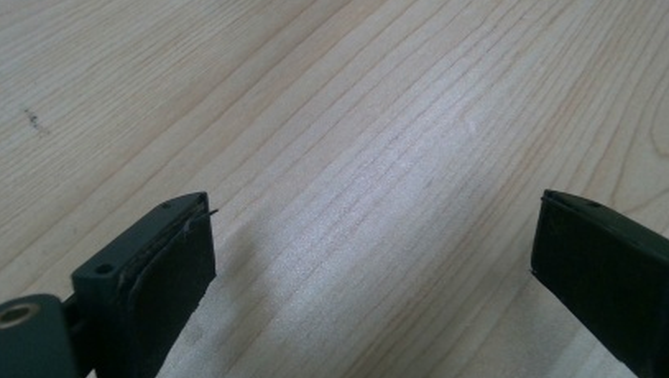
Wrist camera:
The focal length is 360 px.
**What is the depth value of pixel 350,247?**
4.4 inches

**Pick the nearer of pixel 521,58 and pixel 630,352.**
Pixel 630,352

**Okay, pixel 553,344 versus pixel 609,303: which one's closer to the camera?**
Pixel 609,303

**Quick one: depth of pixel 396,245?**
4.4 inches

